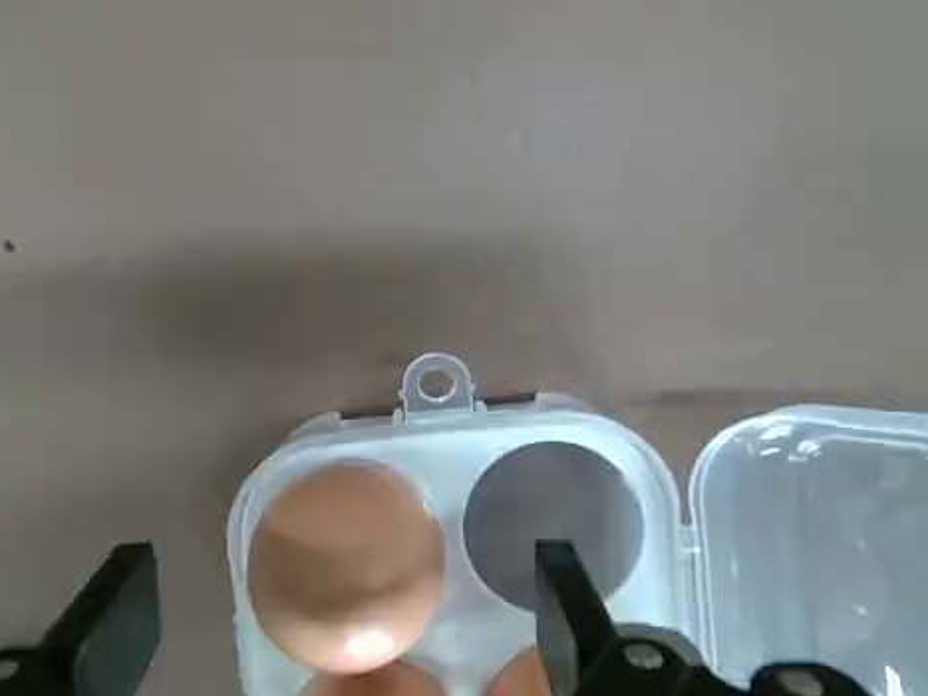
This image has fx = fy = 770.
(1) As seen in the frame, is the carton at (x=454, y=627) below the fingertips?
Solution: Yes
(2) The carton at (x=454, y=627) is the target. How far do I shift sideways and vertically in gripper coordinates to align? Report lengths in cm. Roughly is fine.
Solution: 2 cm to the right, 3 cm down
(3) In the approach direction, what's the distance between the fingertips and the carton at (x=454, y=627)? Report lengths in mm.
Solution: Roughly 23 mm
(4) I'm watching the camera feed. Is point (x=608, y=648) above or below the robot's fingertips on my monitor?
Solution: Below
